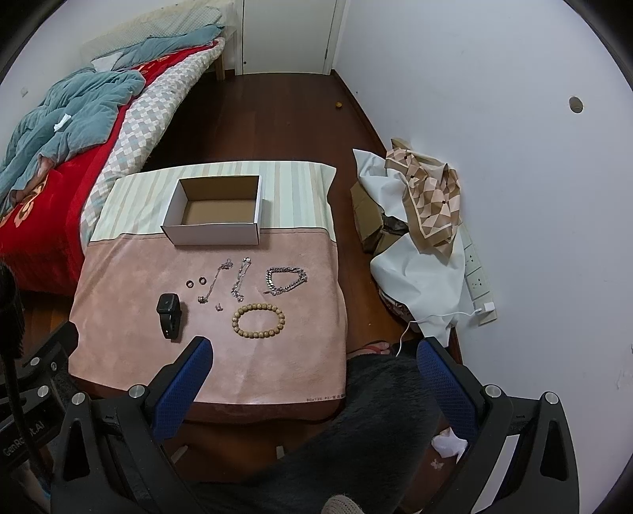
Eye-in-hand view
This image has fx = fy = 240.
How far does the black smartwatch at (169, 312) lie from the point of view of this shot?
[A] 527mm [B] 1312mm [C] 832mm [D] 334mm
D
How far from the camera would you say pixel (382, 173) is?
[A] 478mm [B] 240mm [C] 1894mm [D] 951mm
D
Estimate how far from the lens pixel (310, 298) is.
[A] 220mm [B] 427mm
B
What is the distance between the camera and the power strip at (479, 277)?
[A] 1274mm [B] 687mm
B
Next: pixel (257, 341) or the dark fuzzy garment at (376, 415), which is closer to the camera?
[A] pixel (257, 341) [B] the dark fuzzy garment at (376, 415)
B
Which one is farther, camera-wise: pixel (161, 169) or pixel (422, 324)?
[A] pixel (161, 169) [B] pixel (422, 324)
B
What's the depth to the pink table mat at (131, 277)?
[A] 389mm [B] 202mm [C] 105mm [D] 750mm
A
